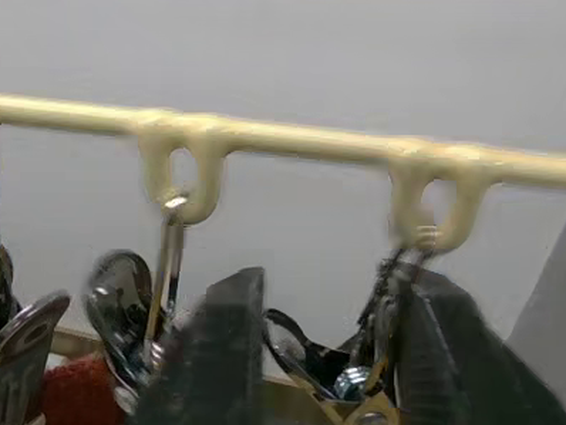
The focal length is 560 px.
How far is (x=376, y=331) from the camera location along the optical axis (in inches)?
3.84

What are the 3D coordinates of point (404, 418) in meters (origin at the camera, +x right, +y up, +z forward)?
(0.019, -0.032, 0.086)

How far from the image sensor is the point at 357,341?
99 millimetres

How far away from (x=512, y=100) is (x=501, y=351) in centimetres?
74.1

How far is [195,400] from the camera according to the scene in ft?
0.216

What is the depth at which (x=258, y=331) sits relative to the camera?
81mm

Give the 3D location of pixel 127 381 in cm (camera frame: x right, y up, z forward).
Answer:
(-2.8, -3.0, 9.8)

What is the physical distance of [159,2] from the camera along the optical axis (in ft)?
2.413

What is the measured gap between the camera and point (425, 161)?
0.329 ft

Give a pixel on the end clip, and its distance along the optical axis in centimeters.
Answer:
(367, 418), 10.3 centimeters

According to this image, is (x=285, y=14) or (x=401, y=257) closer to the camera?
(x=401, y=257)

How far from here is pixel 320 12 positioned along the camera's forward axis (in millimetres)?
716

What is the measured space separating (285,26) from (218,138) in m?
0.674

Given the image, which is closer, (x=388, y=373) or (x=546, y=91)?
(x=388, y=373)

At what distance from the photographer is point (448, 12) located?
697 millimetres
